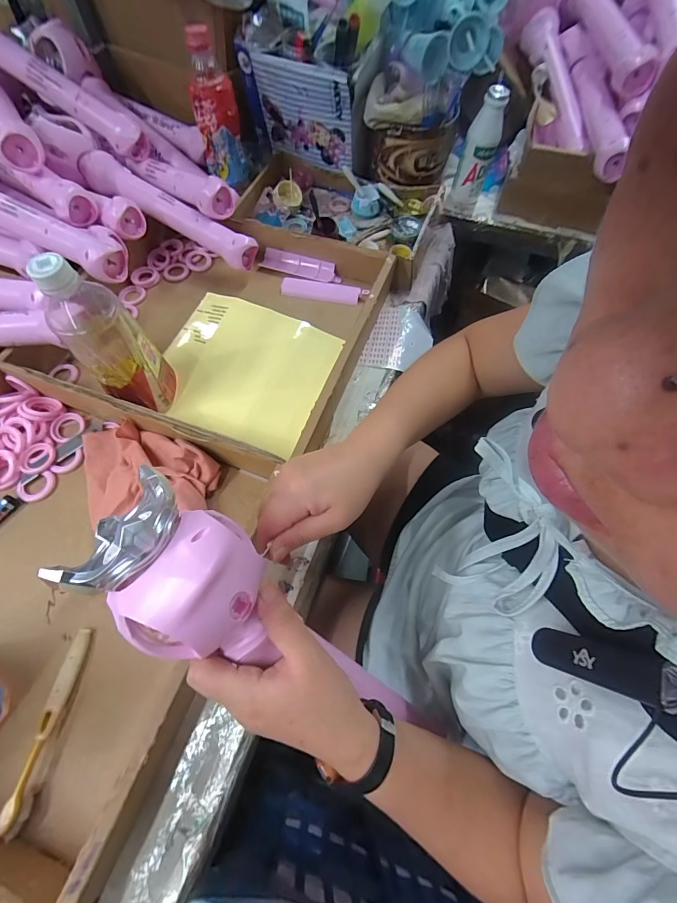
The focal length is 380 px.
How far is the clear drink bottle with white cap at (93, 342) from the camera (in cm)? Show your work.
Edges: (31, 257), (169, 409)
Physical size ≈ 20.7 cm
Size in pixels = √((169 − 31)² + (409 − 257)²) = 205 px
Distance from the camera = focal length × physical size / size in pixels = 380 × 20.7 / 205 = 38.4 cm
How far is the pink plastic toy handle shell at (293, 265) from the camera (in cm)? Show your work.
Edges: (258, 260), (340, 279)
Physical size ≈ 12.6 cm
Size in pixels = √((340 − 258)² + (279 − 260)²) = 84 px
Distance from the camera = focal length × physical size / size in pixels = 380 × 12.6 / 84 = 57.0 cm
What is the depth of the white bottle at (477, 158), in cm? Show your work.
Edges: (501, 83), (456, 215)
Physical size ≈ 22.3 cm
Size in pixels = √((501 − 456)² + (215 − 83)²) = 139 px
Distance from the camera = focal length × physical size / size in pixels = 380 × 22.3 / 139 = 61.0 cm
